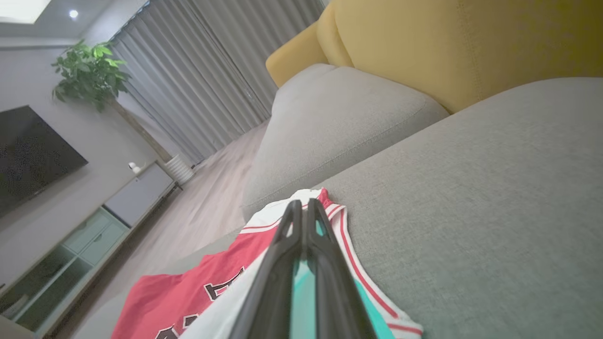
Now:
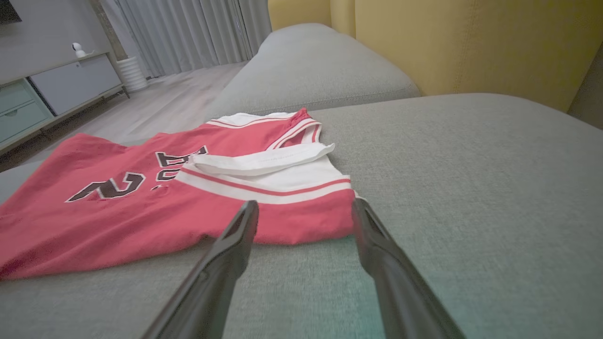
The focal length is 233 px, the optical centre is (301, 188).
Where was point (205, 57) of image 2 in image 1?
[231, 132]
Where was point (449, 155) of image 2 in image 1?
[505, 216]
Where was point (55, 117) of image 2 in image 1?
[131, 228]
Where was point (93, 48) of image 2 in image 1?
[144, 161]
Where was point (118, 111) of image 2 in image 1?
[177, 205]
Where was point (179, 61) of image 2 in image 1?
[212, 143]
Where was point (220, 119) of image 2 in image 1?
[252, 222]
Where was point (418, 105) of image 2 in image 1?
[443, 141]
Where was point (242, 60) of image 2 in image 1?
[261, 121]
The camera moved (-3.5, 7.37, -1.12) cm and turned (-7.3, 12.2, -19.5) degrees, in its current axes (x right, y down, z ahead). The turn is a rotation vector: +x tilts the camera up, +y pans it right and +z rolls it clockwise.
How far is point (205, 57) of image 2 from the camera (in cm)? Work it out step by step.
Same point in image 1: (231, 132)
Lens distortion: small
With the camera's turn undone = (231, 132) rotated by (7.3, -12.2, 19.5) degrees = (201, 61)
Parallax in x = 201 - 205 = -4 px, too small to triangulate
Depth by eye ≈ 324.6 cm
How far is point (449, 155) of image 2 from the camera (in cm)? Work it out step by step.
Same point in image 1: (505, 216)
Lens distortion: small
With the camera's turn undone = (505, 216) rotated by (7.3, -12.2, 19.5) degrees = (415, 234)
Parallax in y = 234 - 155 = 79 px
Pixels from centre = 234 - 188 = 46 px
Depth = (focal length × move down - pixels from centre × move ahead) / parallax = (233 × 7.37 - 46 × (-1.12)) / 79 = (1717.21 - (-51.52)) / 79 = 1768.73 / 79 = 22.4 cm
